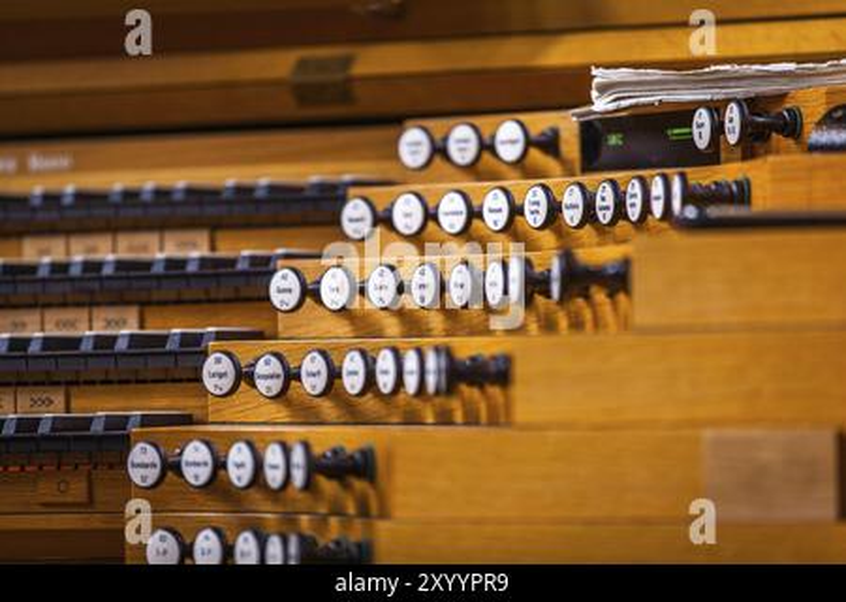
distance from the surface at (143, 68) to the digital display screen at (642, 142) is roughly 0.42 meters
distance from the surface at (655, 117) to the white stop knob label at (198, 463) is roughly 0.37 meters
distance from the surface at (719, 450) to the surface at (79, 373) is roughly 0.50 meters
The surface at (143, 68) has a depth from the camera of 1.88 meters.
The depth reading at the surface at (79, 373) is 1.67 meters.
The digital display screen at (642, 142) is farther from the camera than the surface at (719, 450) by 0.30 meters.
